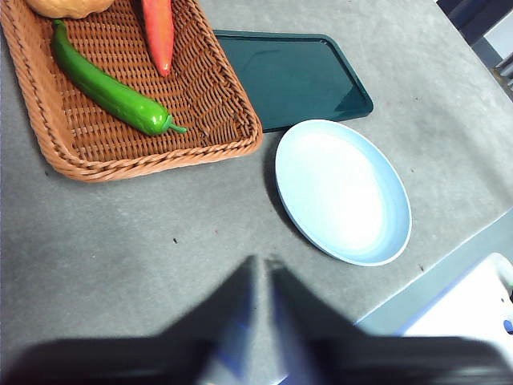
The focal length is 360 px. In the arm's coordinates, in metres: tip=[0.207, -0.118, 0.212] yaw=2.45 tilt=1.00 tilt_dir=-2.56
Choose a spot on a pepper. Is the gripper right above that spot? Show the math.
Pepper: pixel (138, 110)
Spot straight below the gripper: (158, 356)
Offset right in the picture ≈ -0.057 m
Offset up in the picture ≈ 0.197 m
Picture right, in the arm's axes = (cos(yaw), sin(yaw)) = (cos(2.45), sin(2.45)) = (-0.770, 0.638)
Picture up, in the arm's axes = (-sin(yaw), cos(yaw)) = (-0.638, -0.770)
Move = offset right × picture right + offset up × picture up = -0.057 × (-0.770, 0.638) + 0.197 × (-0.638, -0.770) = (-0.082, -0.188) m
New position = tip + move = (0.207, -0.118) + (-0.082, -0.188) = (0.125, -0.306) m
Distance to move = √((-0.082)² + (-0.188)²) = 0.205 m
Lined up (within 0.02 m)? 0.205 ≥ 0.02, so no
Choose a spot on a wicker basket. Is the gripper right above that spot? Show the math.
Wicker basket: pixel (90, 146)
Spot straight below the gripper: (158, 356)
Offset right in the picture ≈ -0.089 m
Offset up in the picture ≈ 0.167 m
Picture right, in the arm's axes = (cos(yaw), sin(yaw)) = (cos(2.45), sin(2.45)) = (-0.770, 0.638)
Picture up, in the arm's axes = (-sin(yaw), cos(yaw)) = (-0.638, -0.770)
Move = offset right × picture right + offset up × picture up = -0.089 × (-0.770, 0.638) + 0.167 × (-0.638, -0.770) = (-0.038, -0.185) m
New position = tip + move = (0.207, -0.118) + (-0.038, -0.185) = (0.169, -0.303) m
Distance to move = √((-0.038)² + (-0.185)²) = 0.189 m
Lined up (within 0.02 m)? 0.189 ≥ 0.02, so no
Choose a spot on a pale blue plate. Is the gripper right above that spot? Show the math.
Pale blue plate: pixel (342, 192)
Spot straight below the gripper: (158, 356)
Offset right in the picture ≈ 0.203 m
Offset up in the picture ≈ 0.203 m
Picture right, in the arm's axes = (cos(yaw), sin(yaw)) = (cos(2.45), sin(2.45)) = (-0.770, 0.638)
Picture up, in the arm's axes = (-sin(yaw), cos(yaw)) = (-0.638, -0.770)
Move = offset right × picture right + offset up × picture up = 0.203 × (-0.770, 0.638) + 0.203 × (-0.638, -0.770) = (-0.286, -0.027) m
New position = tip + move = (0.207, -0.118) + (-0.286, -0.027) = (-0.079, -0.145) m
Distance to move = √((-0.286)² + (-0.027)²) = 0.287 m
Lined up (within 0.02 m)? 0.287 ≥ 0.02, so no
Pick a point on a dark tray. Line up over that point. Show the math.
Dark tray: pixel (298, 78)
Spot straight below the gripper: (158, 356)
Offset right in the picture ≈ 0.144 m
Offset up in the picture ≈ 0.381 m
Picture right, in the arm's axes = (cos(yaw), sin(yaw)) = (cos(2.45), sin(2.45)) = (-0.770, 0.638)
Picture up, in the arm's axes = (-sin(yaw), cos(yaw)) = (-0.638, -0.770)
Move = offset right × picture right + offset up × picture up = 0.144 × (-0.770, 0.638) + 0.381 × (-0.638, -0.770) = (-0.354, -0.201) m
New position = tip + move = (0.207, -0.118) + (-0.354, -0.201) = (-0.147, -0.319) m
Distance to move = √((-0.354)² + (-0.201)²) = 0.407 m
Lined up already (within 0.02 m)? 0.407 ≥ 0.02, so no
